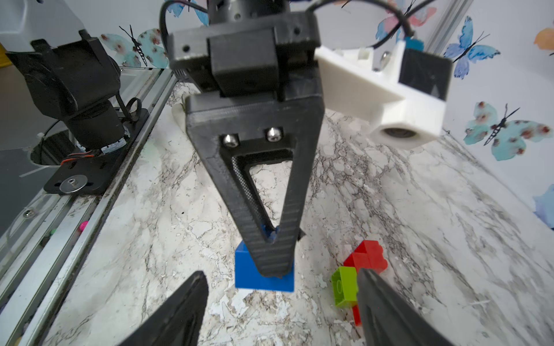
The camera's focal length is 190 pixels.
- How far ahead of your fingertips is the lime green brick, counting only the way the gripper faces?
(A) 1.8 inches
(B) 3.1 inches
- B
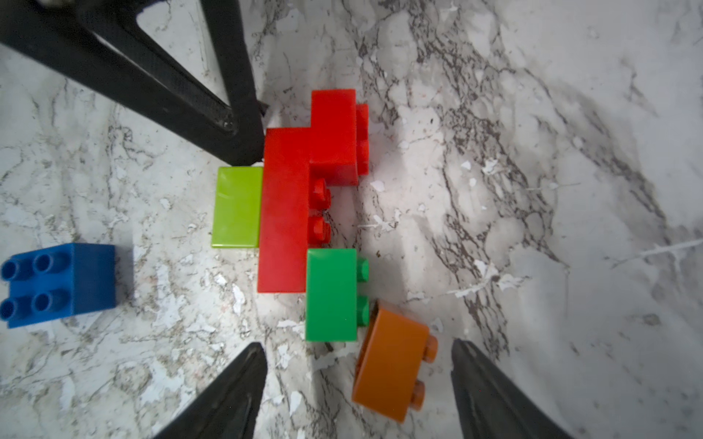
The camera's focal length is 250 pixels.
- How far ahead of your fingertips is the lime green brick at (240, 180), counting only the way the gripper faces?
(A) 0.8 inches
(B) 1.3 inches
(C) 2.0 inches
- B
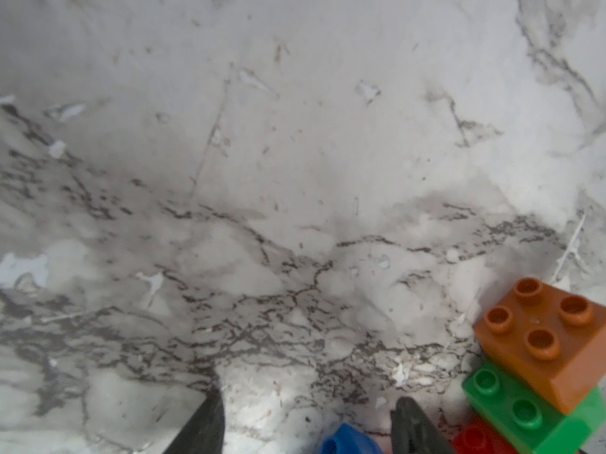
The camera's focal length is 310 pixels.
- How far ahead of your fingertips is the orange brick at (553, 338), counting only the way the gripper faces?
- 0.5 inches
